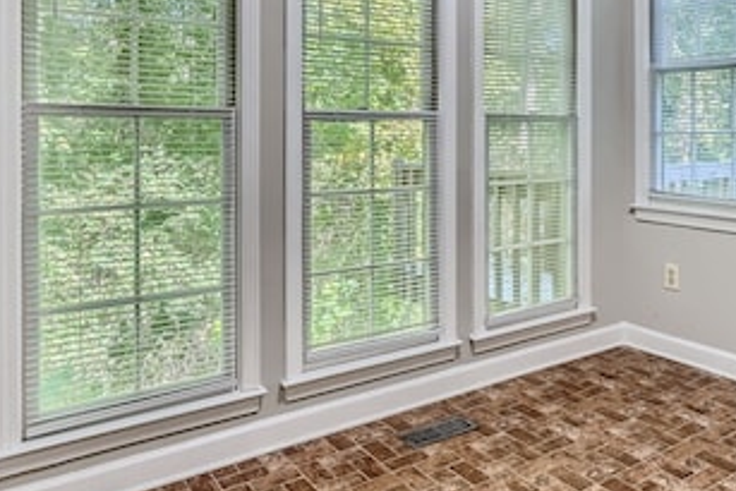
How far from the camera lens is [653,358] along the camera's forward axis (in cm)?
338

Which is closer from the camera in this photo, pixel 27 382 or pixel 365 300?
pixel 27 382

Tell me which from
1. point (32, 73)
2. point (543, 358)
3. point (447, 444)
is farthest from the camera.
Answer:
point (543, 358)

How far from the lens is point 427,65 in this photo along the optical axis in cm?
285

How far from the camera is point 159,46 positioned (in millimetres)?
2366

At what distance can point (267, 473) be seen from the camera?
258cm

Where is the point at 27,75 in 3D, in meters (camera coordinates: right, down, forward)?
(-1.03, -0.54, 2.21)

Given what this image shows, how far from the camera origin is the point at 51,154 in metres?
2.29

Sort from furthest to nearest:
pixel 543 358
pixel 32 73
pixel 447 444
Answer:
pixel 543 358 > pixel 447 444 > pixel 32 73

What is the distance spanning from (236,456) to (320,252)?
2.55ft

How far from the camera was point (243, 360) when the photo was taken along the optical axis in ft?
8.72

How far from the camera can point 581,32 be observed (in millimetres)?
3223

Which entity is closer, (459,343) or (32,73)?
(32,73)

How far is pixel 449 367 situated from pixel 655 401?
3.03 ft

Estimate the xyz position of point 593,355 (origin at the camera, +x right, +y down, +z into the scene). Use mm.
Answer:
(1205, 580, 3482)

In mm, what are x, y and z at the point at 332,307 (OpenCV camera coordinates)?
(-122, 237, 2832)

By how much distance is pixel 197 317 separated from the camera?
2.59m

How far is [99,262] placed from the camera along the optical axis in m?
2.39

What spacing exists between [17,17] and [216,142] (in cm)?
70

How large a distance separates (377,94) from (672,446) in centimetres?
181

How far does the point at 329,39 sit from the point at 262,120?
0.44 metres

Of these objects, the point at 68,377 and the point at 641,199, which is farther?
the point at 641,199

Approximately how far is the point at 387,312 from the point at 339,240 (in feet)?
1.30
